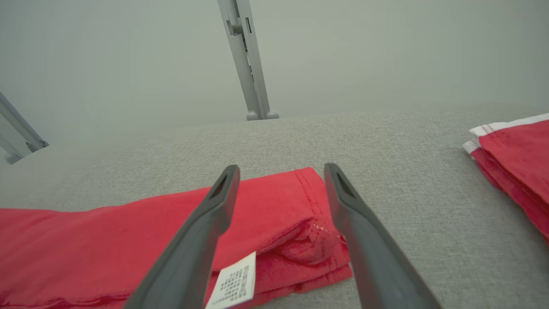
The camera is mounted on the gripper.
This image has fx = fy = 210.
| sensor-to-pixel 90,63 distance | 675 millimetres |
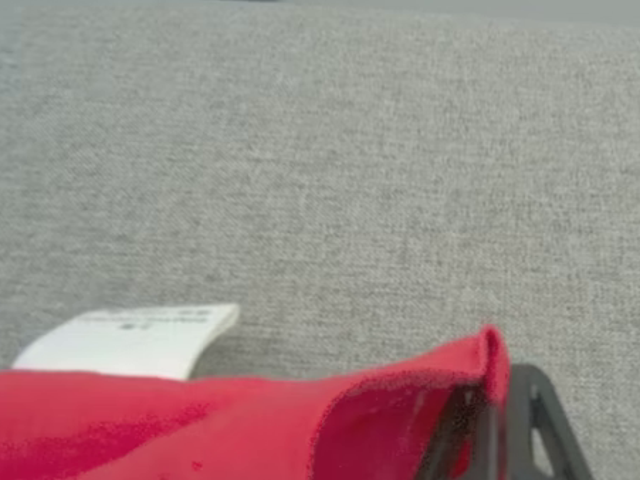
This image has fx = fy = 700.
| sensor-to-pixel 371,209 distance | 182 millimetres |
